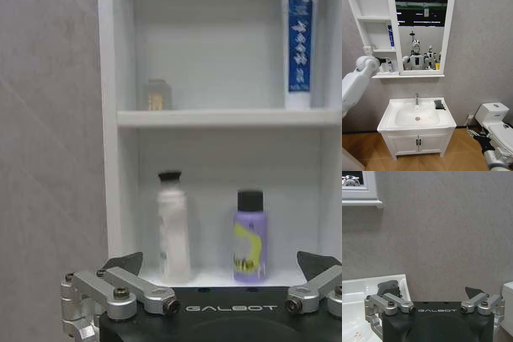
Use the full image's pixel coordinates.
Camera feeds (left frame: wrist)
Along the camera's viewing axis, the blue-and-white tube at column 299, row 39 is 40.2 centimetres out.
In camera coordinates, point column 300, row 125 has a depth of 38.1 centimetres.
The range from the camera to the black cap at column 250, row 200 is 41.7 centimetres.
